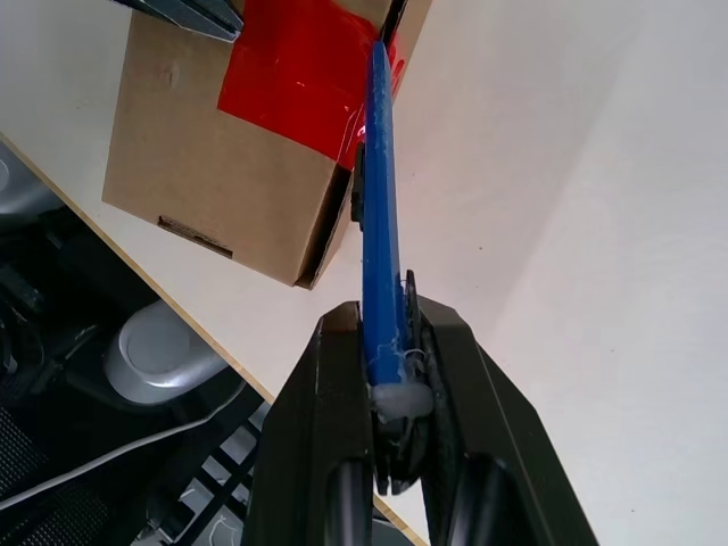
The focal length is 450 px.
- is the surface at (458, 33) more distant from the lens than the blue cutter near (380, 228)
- Yes.
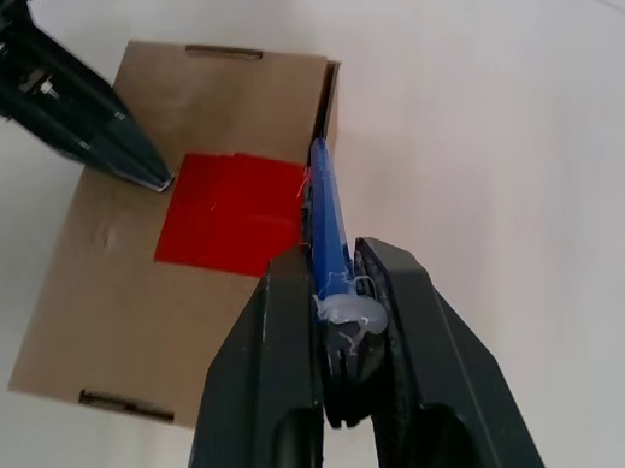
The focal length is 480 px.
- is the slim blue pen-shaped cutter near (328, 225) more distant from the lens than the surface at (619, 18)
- No.
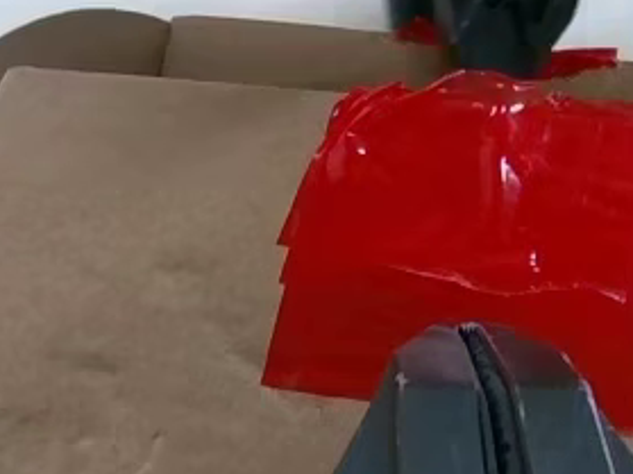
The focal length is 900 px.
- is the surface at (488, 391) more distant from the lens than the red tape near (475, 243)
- No.
